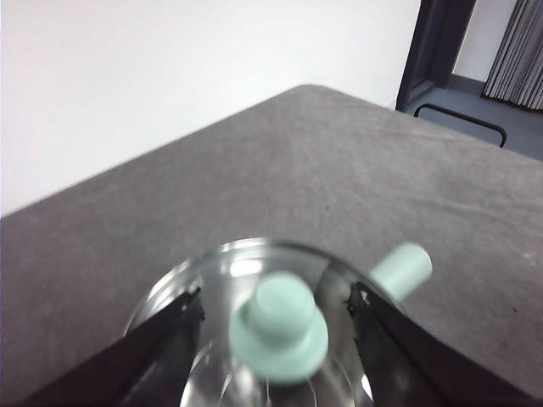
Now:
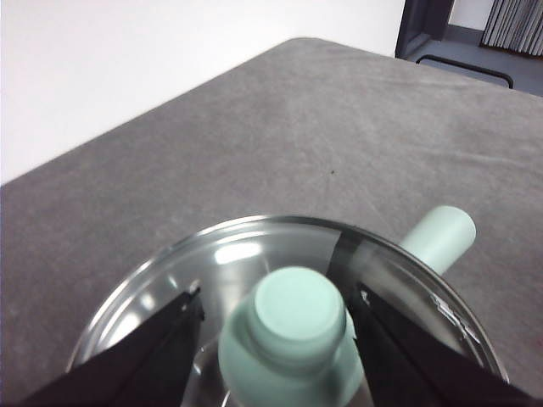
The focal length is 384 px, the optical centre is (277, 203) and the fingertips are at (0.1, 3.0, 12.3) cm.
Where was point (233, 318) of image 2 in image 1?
[240, 310]
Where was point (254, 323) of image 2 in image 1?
[255, 311]
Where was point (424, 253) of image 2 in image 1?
[387, 281]
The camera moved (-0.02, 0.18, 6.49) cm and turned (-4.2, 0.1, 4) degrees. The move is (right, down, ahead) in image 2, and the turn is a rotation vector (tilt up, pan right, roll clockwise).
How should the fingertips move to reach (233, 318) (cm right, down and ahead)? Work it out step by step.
Match in image 1: (240, 310)
Lens distortion: small
With the camera's turn undone = (240, 310) rotated by (4.2, -0.1, -4) degrees = (246, 283)
Shift in y = 283 - 318 = -35 px
Pixels from centre = 283 - 203 = 80 px
Depth = (focal length * move down - pixels from centre * move ahead) / shift = (384 * 0.18 - 80 * 6.49) / (-35) = (69.12 - 519.2) / (-35) = -450.08 / (-35) = 12.9 cm
Right of the camera = (x - centre x) * depth / focal length = (233 - 277) * 12.9 / 384 = -1.5 cm
Down from the camera = (y - centre y) * depth / focal length = (318 - 203) * 12.9 / 384 = 3.9 cm
Offset = (right, down, depth) - fingertips = (-1.5, 3.9, 12.9) - (0.1, 3.0, 12.3) = (-1.6, 0.9, 0.6) cm
Between the fingers? maybe
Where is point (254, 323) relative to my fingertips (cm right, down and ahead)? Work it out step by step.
Match in image 1: (255, 311)
Lens distortion: small
With the camera's turn undone = (255, 311) rotated by (4.2, -0.1, -4) degrees = (261, 282)
Shift in y = 282 - 323 = -41 px
Pixels from centre = 282 - 203 = 79 px
Depth = (focal length * move down - pixels from centre * move ahead) / shift = (384 * 0.18 - 79 * 6.49) / (-41) = (69.12 - 512.71) / (-41) = -443.59 / (-41) = 10.8 cm
Right of the camera = (x - centre x) * depth / focal length = (254 - 277) * 10.8 / 384 = -0.6 cm
Down from the camera = (y - centre y) * depth / focal length = (323 - 203) * 10.8 / 384 = 3.4 cm
Offset = (right, down, depth) - fingertips = (-0.6, 3.4, 10.8) - (0.1, 3.0, 12.3) = (-0.7, 0.4, -1.5) cm
Between the fingers? yes
